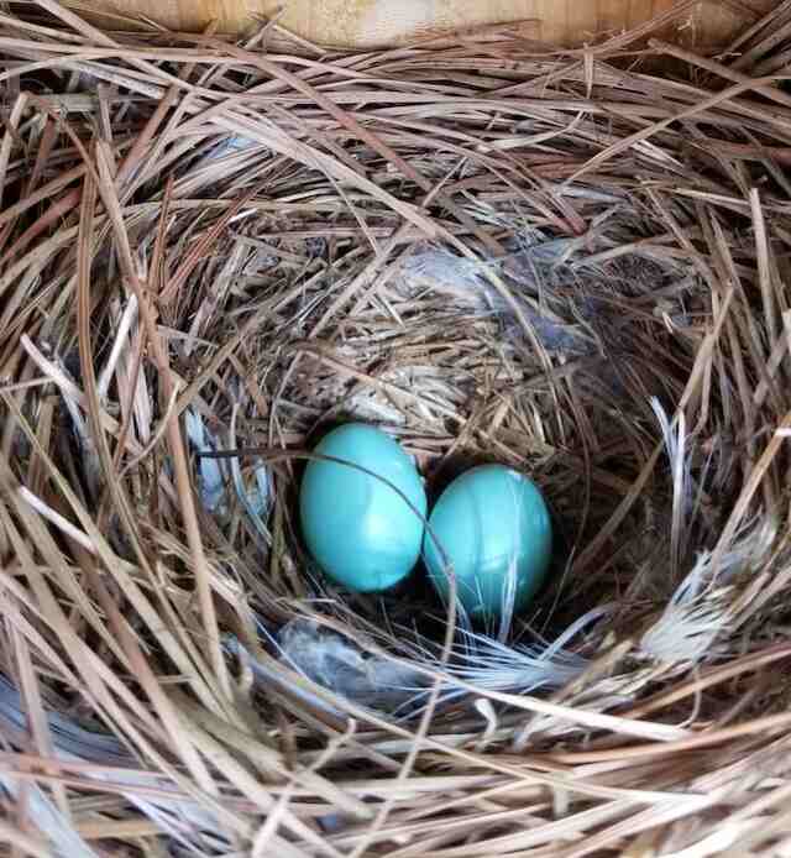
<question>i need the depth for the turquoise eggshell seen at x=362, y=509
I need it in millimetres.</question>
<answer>176 millimetres</answer>
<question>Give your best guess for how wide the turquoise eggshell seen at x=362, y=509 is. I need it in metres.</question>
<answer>0.015 metres</answer>
